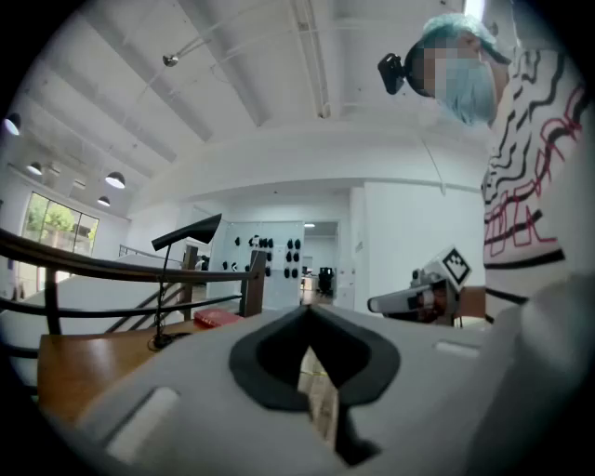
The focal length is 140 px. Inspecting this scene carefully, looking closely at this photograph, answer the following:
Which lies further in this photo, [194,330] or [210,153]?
[210,153]

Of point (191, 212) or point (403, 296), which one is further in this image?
point (191, 212)

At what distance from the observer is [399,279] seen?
1429 mm

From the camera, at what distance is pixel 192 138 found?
2.62 meters

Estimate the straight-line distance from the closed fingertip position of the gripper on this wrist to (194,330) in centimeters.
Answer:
102.9

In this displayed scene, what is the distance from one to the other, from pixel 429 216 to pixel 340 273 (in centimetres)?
193.1

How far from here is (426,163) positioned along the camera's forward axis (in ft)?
5.25

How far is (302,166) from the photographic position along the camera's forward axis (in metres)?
1.98

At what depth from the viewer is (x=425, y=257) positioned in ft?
4.62

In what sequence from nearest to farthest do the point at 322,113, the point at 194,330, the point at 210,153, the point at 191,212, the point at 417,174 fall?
the point at 194,330
the point at 417,174
the point at 322,113
the point at 210,153
the point at 191,212

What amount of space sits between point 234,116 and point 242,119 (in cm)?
17.4

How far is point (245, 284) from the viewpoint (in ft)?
5.13

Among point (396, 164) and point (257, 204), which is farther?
point (257, 204)

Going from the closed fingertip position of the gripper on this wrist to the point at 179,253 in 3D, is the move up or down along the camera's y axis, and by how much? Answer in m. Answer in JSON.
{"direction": "down", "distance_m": 0.397}

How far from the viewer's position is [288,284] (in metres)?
3.86

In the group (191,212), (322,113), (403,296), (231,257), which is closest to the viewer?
(403,296)

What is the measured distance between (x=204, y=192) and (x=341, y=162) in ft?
8.33

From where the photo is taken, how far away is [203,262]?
425.2cm

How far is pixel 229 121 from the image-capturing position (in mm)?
2357

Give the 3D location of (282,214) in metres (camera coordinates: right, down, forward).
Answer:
(-0.672, -0.637, 4.184)

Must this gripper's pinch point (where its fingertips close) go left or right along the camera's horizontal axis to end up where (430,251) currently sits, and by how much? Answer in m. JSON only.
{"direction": "right", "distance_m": 1.577}

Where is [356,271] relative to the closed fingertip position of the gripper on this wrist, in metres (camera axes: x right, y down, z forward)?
(0.983, 0.629, 2.422)

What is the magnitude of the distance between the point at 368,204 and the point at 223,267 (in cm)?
451.1

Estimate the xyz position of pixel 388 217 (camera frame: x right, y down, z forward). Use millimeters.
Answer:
(1062, -231, 1620)

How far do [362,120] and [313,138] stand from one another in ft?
3.34

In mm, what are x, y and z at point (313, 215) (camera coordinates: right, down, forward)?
(273, -582, 4025)

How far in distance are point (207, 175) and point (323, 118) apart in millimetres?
2579
